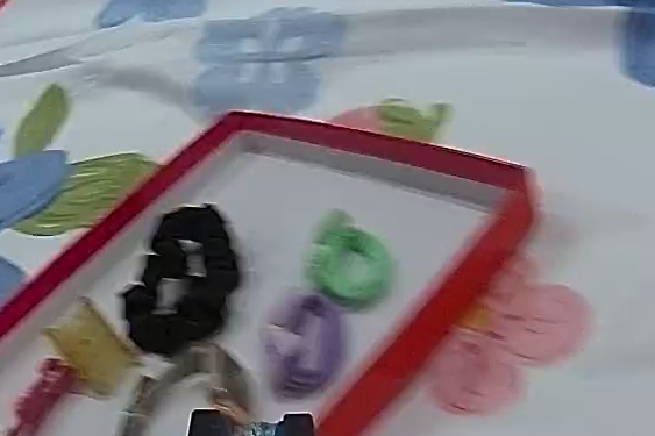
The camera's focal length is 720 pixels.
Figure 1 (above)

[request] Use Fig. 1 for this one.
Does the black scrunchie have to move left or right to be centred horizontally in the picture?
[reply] right
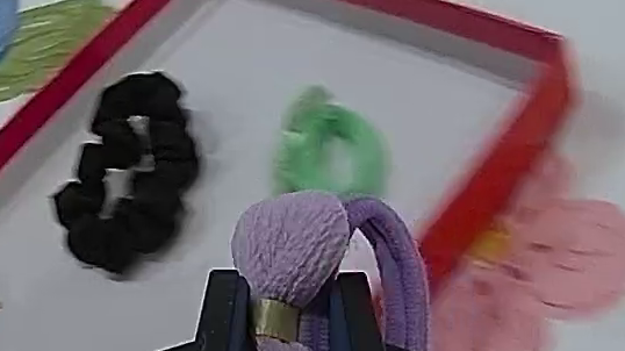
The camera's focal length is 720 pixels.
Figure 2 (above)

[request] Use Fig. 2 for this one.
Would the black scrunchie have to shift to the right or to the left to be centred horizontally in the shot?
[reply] right
